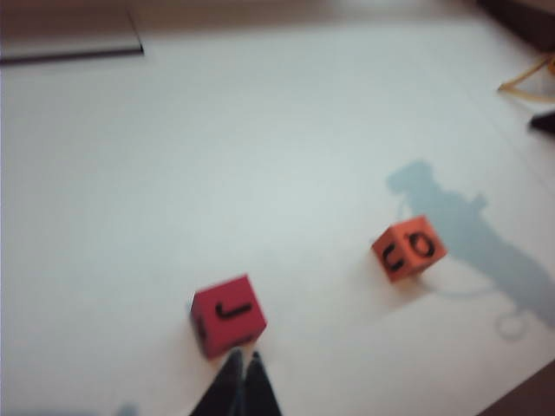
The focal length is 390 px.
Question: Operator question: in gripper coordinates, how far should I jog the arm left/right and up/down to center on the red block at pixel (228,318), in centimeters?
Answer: 4.3 centimeters left; 17.6 centimeters down

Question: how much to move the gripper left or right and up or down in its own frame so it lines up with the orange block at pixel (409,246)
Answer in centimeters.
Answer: 14.7 centimeters right; 17.3 centimeters down

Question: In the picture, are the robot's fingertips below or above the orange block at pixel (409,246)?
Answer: below

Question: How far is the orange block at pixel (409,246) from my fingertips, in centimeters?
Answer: 38.0 centimeters

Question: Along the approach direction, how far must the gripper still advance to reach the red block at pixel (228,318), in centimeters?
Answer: 19.4 centimeters

